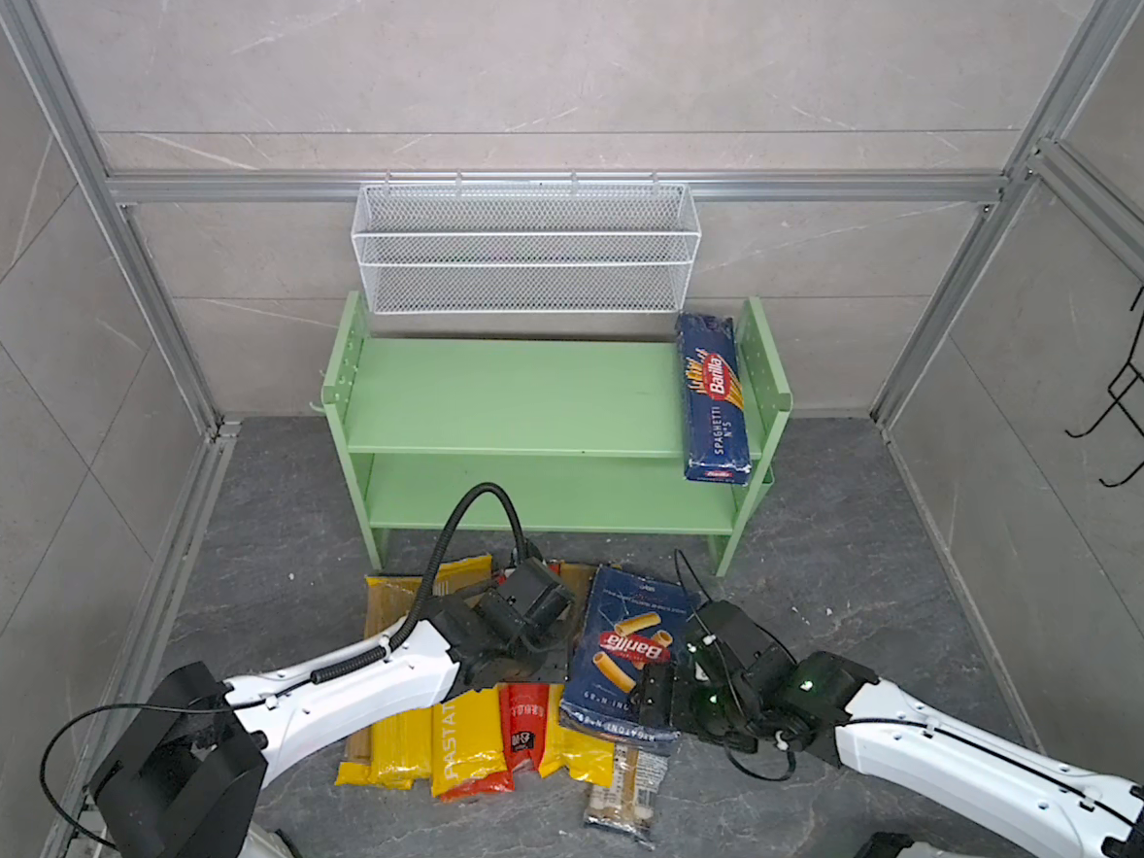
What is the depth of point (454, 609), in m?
0.620
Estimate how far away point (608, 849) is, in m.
0.800
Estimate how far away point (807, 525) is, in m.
1.089
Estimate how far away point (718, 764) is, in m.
0.861
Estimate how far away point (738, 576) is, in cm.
102.6
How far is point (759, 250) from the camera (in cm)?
102.4
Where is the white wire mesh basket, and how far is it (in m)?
(409, 260), 0.952 m
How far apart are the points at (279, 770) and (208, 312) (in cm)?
84.4
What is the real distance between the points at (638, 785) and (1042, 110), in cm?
94.9
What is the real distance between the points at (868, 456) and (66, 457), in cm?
119.5
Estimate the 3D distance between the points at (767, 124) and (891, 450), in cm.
64.0
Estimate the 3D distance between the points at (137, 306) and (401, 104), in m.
0.502
